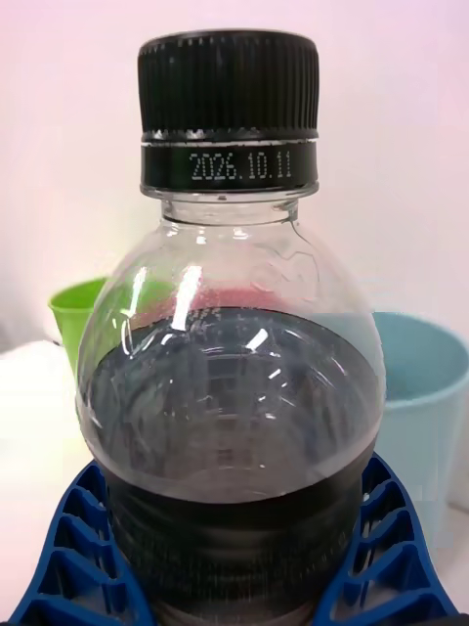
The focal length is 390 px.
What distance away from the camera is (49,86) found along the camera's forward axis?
1.956ft

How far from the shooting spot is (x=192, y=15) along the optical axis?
0.40m

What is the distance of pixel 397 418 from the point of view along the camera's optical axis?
0.24 metres

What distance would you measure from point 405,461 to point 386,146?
25.8 cm

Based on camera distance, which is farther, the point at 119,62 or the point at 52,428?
the point at 52,428

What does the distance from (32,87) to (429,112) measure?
24.33 inches

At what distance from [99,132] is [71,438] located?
463mm

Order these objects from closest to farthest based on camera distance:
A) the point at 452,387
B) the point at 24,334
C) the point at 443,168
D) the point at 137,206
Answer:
the point at 452,387
the point at 443,168
the point at 137,206
the point at 24,334

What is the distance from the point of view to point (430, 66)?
0.965ft

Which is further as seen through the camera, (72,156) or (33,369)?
(33,369)

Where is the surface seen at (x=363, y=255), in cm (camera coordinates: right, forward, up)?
(13.2, 38.0, 6.0)

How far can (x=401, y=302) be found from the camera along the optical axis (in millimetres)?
374

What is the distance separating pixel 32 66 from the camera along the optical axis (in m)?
0.60

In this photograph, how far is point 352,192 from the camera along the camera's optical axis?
0.36 m

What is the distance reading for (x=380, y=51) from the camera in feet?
1.02

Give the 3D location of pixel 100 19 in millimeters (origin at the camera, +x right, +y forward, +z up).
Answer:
(-167, 485, 380)

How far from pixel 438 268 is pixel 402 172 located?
0.298 feet

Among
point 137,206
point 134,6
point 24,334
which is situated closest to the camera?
point 134,6

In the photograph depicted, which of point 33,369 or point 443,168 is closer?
point 443,168

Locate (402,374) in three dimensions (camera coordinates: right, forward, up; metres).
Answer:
(0.160, 0.358, -0.054)

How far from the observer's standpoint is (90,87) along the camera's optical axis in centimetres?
54.1

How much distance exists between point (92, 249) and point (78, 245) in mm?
43

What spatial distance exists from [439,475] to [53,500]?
1.441ft
